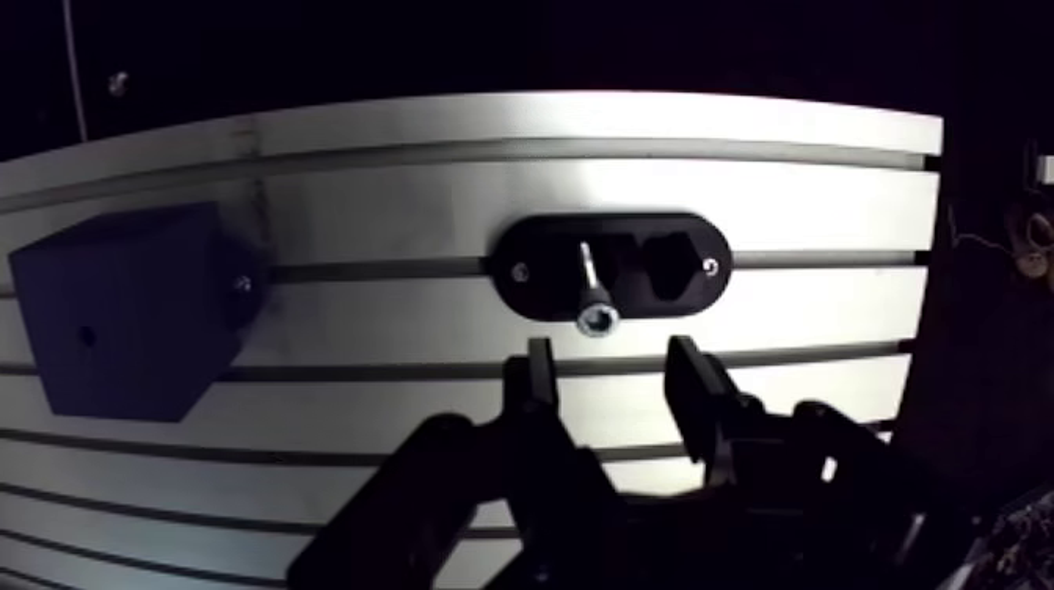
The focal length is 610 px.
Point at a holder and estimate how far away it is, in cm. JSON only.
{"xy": [628, 236], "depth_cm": 24.6}
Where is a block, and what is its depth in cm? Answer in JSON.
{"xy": [132, 314], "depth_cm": 19.4}
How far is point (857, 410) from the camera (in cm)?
28.7
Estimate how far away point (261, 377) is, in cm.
28.4
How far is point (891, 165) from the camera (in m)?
0.25
